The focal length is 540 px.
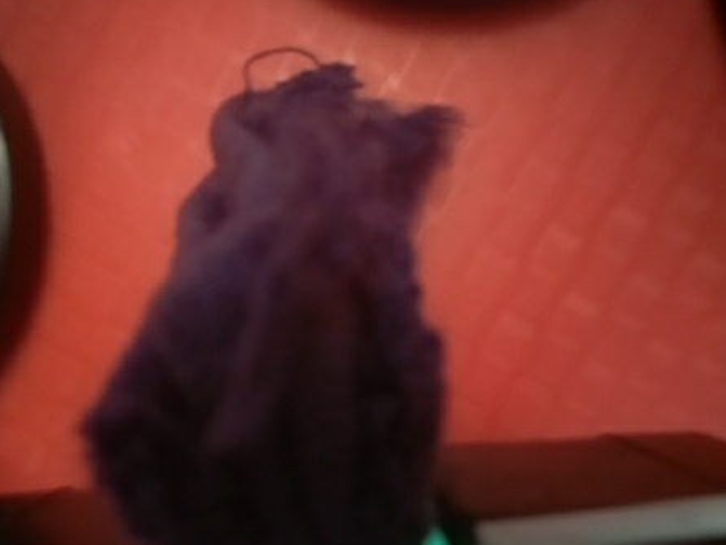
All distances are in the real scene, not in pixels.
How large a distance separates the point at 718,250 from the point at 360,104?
67mm

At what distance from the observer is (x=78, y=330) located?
0.090 meters

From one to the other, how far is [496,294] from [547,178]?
0.071 feet

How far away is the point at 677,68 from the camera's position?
9.6cm

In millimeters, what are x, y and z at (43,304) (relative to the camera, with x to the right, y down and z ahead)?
(-55, 5, 90)

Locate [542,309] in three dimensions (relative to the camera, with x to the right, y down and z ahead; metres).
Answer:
(0.030, 0.006, 0.092)

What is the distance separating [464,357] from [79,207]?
0.232 feet

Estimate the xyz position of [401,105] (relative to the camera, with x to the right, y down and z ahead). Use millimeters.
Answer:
(7, -28, 94)

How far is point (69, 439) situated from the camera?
0.088 metres

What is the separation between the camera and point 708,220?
94 millimetres

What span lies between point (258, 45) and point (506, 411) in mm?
75

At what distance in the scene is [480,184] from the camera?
94 millimetres

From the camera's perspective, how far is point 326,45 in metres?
0.095

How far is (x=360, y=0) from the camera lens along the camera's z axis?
0.315 feet

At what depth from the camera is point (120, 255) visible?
0.299 ft

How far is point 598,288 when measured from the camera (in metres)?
0.093

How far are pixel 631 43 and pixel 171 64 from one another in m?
0.080

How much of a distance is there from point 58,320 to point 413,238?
62 mm
